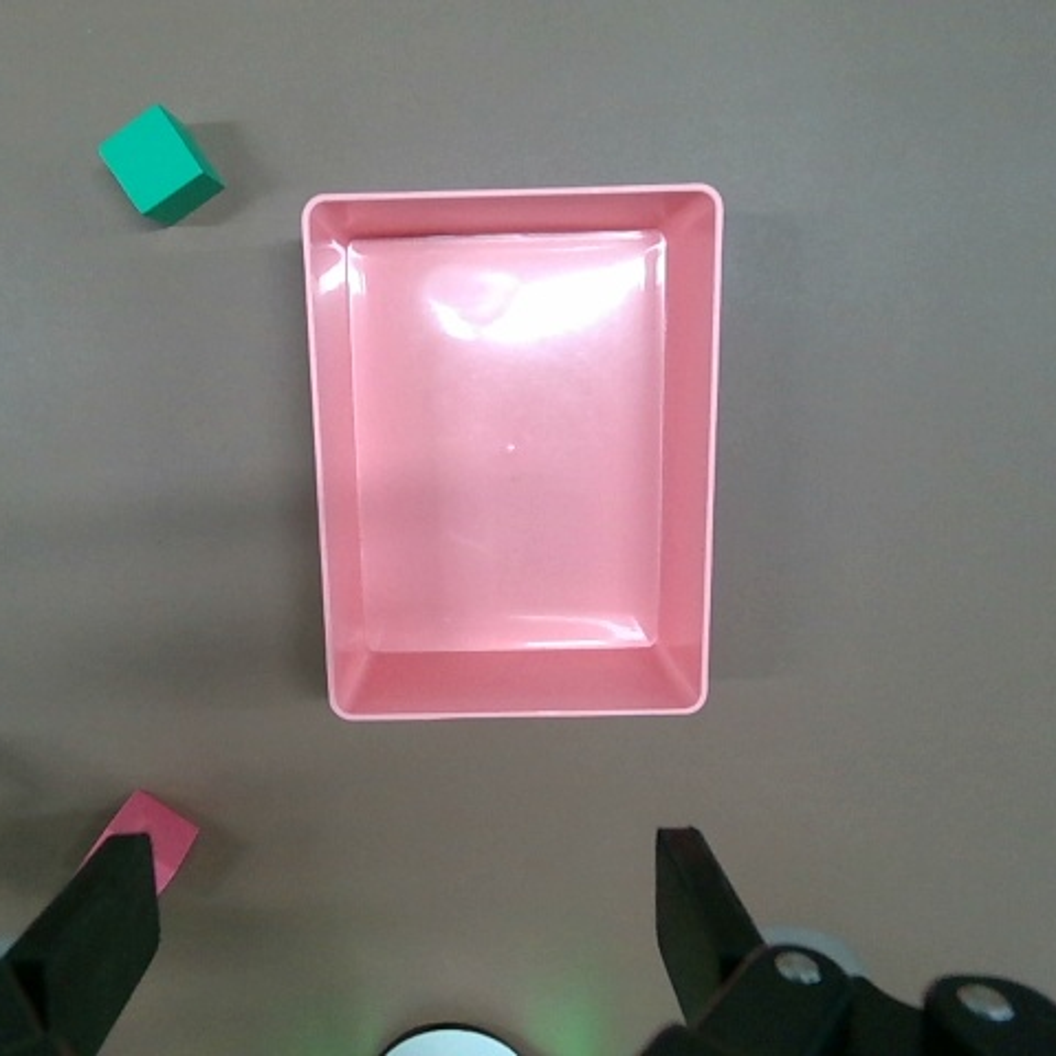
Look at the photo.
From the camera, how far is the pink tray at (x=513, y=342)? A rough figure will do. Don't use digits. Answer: Fifty-nine centimetres
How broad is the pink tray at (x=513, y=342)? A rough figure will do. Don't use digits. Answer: Twenty-four centimetres
